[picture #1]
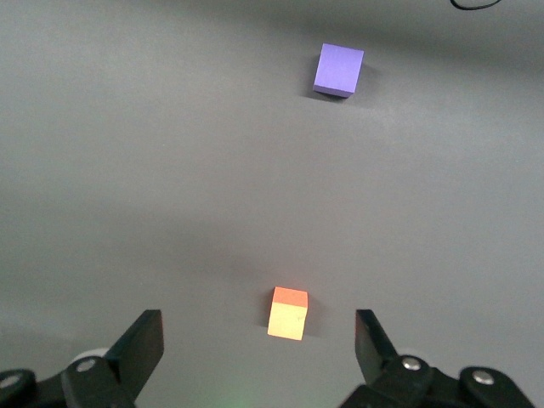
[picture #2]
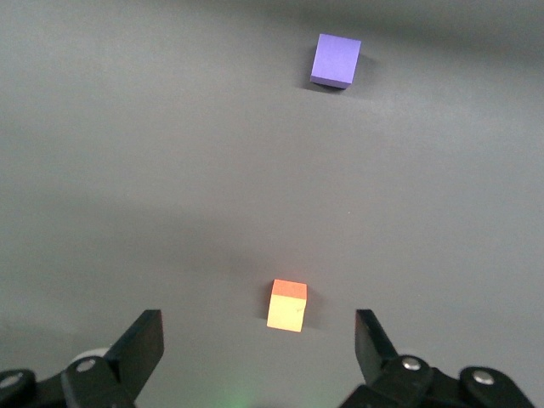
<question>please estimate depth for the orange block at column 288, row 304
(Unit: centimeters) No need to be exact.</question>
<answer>About 56 cm</answer>
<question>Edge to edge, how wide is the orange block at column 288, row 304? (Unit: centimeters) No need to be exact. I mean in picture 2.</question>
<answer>About 6 cm</answer>
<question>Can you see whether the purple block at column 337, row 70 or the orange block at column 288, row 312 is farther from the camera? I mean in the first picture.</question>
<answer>The orange block</answer>
